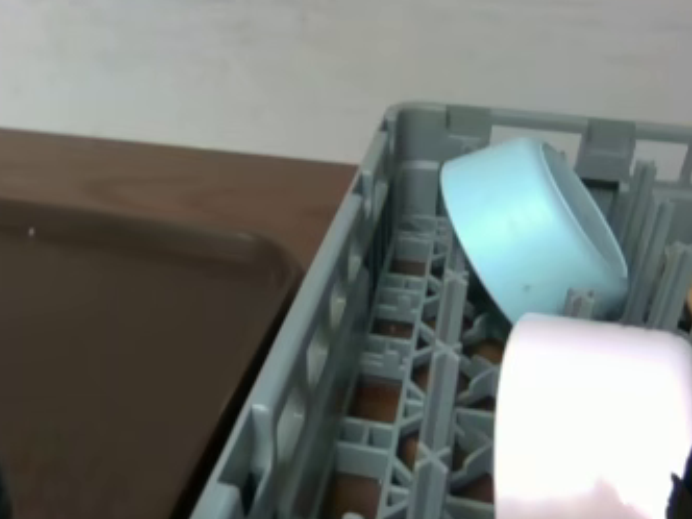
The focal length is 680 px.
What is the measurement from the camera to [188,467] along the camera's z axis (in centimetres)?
31.1

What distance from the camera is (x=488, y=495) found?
296 mm

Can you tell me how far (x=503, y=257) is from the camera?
1.044ft

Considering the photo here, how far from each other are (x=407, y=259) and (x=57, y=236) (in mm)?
257

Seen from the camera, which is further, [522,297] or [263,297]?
[263,297]

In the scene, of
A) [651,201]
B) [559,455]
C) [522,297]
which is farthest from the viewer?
[651,201]

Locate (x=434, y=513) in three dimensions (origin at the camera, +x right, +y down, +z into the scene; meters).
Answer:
(0.028, 0.082, 0.217)

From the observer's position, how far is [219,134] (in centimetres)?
63.6

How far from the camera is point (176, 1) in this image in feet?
1.909

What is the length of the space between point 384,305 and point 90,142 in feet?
1.271

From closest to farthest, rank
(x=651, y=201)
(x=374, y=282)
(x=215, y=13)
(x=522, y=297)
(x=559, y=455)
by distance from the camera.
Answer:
(x=559, y=455), (x=522, y=297), (x=374, y=282), (x=651, y=201), (x=215, y=13)

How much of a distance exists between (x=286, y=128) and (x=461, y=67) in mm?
165

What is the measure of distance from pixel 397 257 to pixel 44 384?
0.778ft

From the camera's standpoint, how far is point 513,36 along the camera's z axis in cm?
54.4

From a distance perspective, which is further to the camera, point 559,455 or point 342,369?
point 342,369

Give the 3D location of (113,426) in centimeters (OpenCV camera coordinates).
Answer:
(-11.5, 8.3, 33.3)

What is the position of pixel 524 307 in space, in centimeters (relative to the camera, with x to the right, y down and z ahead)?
(8.3, 2.2, 31.9)

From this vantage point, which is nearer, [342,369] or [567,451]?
[567,451]

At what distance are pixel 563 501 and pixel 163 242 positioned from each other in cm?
37.7

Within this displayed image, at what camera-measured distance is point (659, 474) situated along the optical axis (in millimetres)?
170

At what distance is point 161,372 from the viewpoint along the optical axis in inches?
14.56

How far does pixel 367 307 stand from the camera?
1.233 ft

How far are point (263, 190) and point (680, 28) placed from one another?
35.0cm
